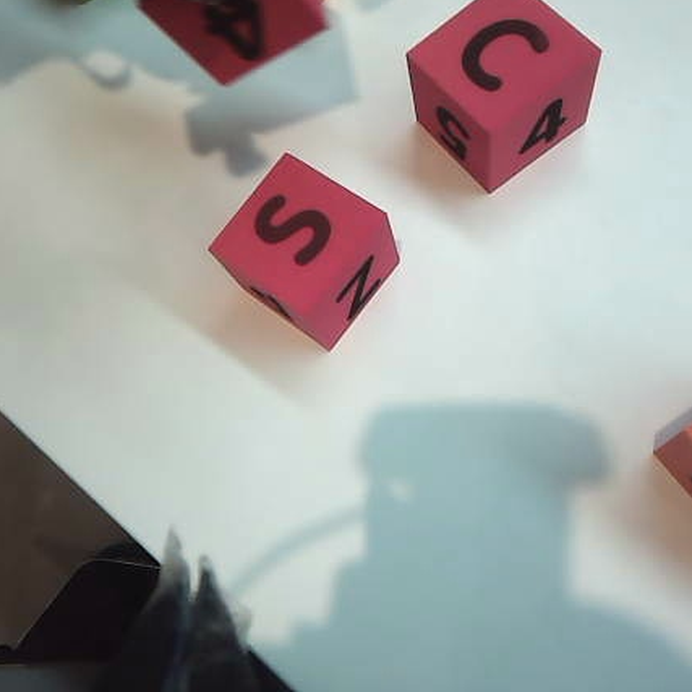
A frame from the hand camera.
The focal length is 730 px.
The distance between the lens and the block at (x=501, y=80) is 28 centimeters.
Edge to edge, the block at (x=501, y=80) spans 7 centimeters.
